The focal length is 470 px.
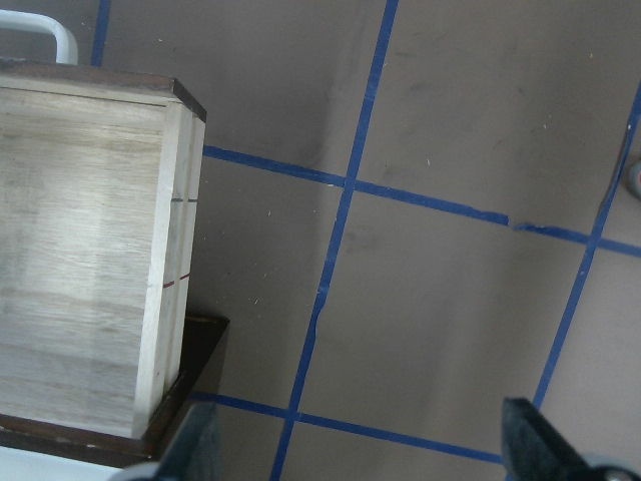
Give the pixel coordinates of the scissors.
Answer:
(635,179)

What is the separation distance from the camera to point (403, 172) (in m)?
0.429

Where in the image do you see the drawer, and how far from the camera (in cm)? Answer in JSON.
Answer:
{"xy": [80, 251], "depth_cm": 32.0}

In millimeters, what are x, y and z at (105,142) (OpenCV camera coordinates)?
(-146, -67, 314)

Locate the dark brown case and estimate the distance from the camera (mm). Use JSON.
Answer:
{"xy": [195, 370], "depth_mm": 348}

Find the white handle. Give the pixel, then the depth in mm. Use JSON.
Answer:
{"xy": [48, 22], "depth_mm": 276}

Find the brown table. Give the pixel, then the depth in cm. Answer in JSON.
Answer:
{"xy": [431, 291], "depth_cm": 44.9}

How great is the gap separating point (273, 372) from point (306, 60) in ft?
0.975

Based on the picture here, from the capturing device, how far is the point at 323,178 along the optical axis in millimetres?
430

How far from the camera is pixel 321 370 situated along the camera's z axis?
46.4cm

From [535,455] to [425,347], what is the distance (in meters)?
0.343

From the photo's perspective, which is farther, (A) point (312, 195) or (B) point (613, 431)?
(B) point (613, 431)

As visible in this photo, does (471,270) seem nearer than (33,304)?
No

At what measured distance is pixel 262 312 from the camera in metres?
0.453

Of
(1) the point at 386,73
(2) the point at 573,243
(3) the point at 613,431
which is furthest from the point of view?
(3) the point at 613,431

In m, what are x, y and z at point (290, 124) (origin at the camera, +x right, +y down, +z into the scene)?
(-0.028, -0.106, 0.421)

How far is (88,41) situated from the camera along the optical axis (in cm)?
40.9

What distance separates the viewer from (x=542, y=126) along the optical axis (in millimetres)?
421

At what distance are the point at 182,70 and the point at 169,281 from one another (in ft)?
0.718

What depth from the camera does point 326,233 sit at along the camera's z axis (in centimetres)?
43.9

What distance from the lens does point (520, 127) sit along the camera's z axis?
0.421 m

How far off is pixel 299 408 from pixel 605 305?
0.317m
